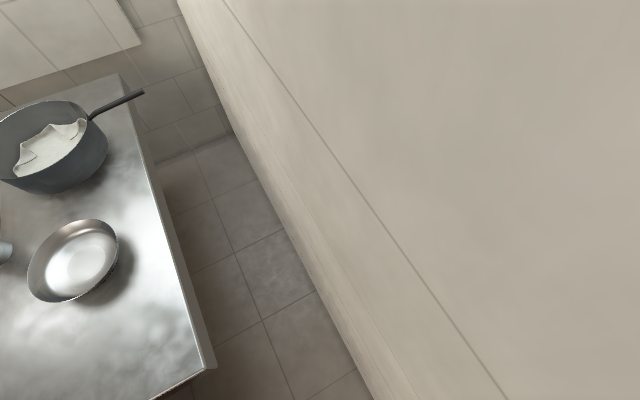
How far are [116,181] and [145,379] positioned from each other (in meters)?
0.694

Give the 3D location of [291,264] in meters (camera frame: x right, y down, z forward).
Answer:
(-0.176, 0.399, 1.756)

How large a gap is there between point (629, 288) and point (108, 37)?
6.170 feet

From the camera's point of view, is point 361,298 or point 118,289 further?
point 118,289

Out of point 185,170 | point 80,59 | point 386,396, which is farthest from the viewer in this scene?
point 185,170

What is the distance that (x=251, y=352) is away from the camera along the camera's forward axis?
1535 millimetres

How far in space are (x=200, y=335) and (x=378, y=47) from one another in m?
0.916

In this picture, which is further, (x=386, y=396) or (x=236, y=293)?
(x=236, y=293)

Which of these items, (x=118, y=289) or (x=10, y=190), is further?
(x=10, y=190)

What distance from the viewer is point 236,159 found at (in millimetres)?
2151

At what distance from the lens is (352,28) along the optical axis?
0.155 m

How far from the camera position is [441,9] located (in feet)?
0.331

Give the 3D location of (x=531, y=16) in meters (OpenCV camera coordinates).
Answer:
(0.057, -0.050, 0.077)

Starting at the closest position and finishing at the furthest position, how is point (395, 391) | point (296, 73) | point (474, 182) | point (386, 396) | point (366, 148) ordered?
1. point (474, 182)
2. point (366, 148)
3. point (296, 73)
4. point (395, 391)
5. point (386, 396)

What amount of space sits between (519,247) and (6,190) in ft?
5.149

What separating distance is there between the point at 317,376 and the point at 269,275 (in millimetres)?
600

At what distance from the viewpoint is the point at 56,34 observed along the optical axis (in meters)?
1.269

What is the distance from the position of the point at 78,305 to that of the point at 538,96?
3.801ft

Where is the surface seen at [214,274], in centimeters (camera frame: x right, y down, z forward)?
(-64.7, 45.7, 174.2)

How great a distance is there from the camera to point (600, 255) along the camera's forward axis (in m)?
0.089

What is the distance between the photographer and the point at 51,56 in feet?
4.331

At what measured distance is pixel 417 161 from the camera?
15.6 centimetres

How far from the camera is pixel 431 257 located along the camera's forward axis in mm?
191
